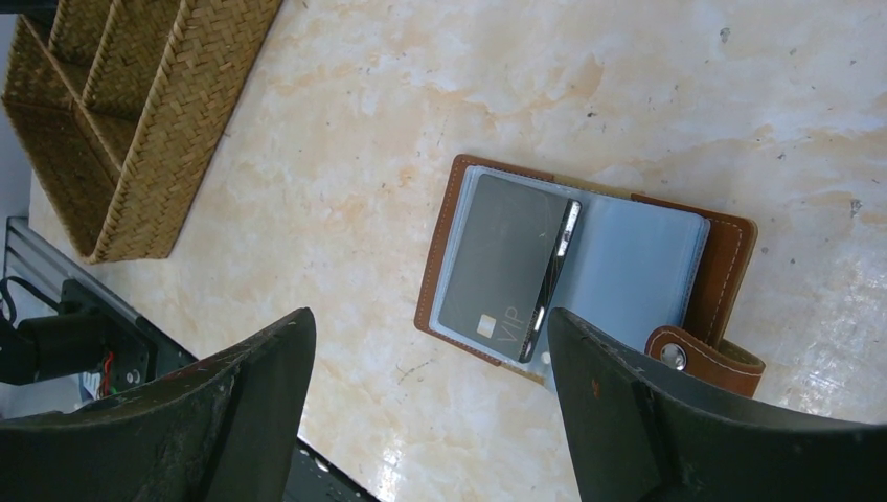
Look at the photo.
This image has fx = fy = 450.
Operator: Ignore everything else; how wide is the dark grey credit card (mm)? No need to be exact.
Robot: 54 millimetres
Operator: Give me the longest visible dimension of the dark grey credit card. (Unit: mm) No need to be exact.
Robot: 84 millimetres
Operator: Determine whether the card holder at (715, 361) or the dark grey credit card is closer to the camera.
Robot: the card holder
